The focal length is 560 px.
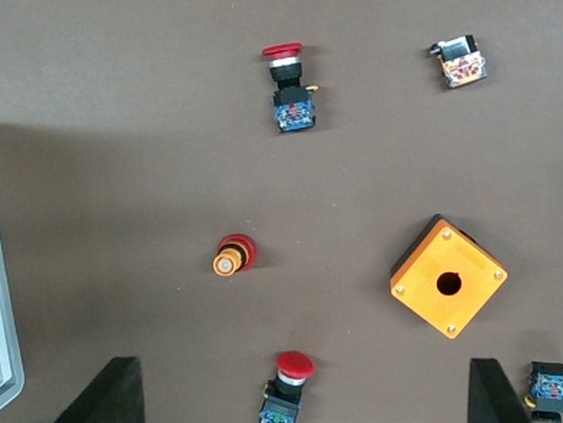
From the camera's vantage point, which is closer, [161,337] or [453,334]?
[453,334]

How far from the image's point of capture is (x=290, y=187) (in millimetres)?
545

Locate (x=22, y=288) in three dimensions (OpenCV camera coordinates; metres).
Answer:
(-0.266, 0.079, 0.615)

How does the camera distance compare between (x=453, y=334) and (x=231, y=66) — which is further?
(x=231, y=66)

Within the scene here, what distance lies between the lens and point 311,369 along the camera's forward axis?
0.559 metres

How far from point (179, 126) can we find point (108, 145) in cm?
7.5

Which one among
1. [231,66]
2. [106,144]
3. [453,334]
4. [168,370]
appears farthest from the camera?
[168,370]

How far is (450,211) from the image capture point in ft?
1.714

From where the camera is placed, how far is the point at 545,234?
0.511m

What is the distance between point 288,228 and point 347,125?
0.383 feet

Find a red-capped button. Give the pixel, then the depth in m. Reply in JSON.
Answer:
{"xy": [287, 395], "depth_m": 0.564}

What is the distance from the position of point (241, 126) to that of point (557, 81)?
0.302 m

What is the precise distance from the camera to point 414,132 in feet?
1.686

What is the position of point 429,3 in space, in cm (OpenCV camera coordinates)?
(13.5, -19.1, 48.9)

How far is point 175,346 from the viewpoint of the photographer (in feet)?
1.965

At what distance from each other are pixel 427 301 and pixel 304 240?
0.138 meters

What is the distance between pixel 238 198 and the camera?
556 millimetres

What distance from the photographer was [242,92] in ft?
1.756
